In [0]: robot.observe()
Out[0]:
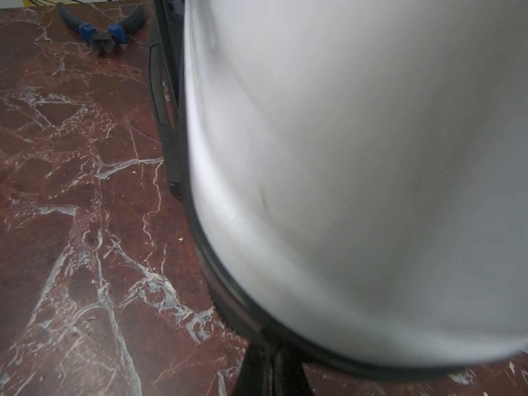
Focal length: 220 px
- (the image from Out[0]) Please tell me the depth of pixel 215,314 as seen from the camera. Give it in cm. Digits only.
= 18.0
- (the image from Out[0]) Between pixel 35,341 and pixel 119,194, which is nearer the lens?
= pixel 35,341
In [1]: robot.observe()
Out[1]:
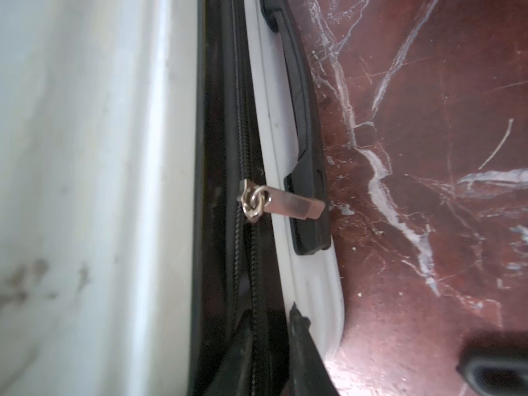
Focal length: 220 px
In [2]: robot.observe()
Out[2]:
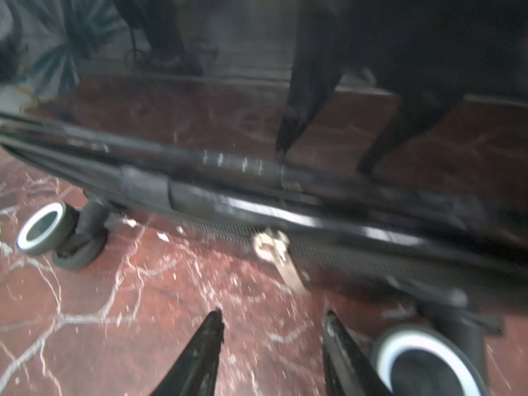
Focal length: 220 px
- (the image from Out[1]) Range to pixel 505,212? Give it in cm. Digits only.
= 13.5
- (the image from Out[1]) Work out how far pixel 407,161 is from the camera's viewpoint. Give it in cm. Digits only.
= 17.1
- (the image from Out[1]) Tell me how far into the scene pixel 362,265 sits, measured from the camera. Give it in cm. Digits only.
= 17.9
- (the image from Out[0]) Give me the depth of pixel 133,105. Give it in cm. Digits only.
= 29.2
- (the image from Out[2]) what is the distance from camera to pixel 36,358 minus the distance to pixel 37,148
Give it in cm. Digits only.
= 7.9
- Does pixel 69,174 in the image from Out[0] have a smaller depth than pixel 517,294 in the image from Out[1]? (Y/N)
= N
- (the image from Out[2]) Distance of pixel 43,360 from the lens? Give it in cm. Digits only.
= 20.8
